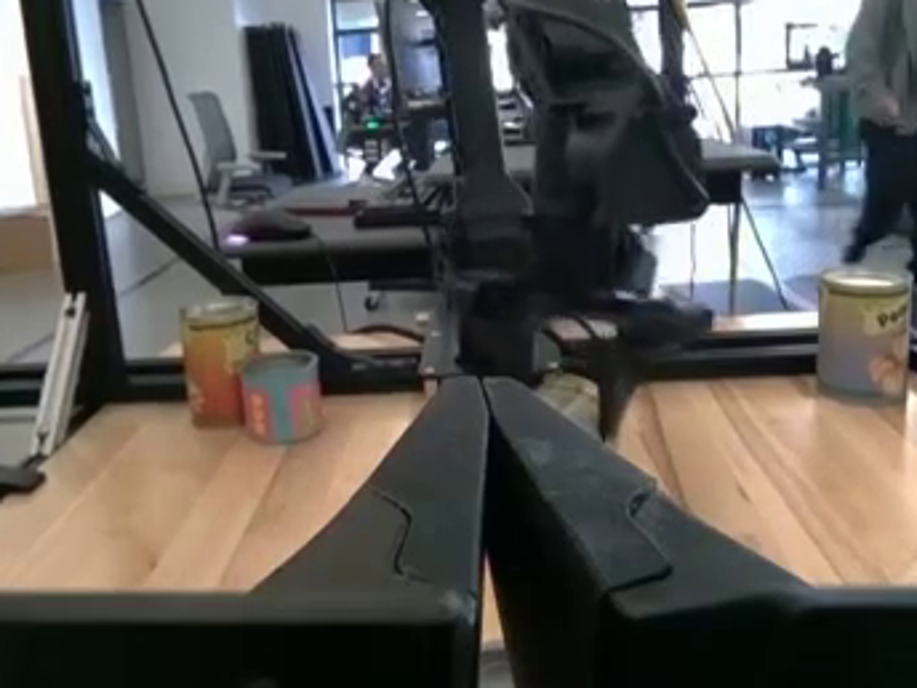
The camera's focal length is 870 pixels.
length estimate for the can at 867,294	0.102 meters
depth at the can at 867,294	0.666 meters
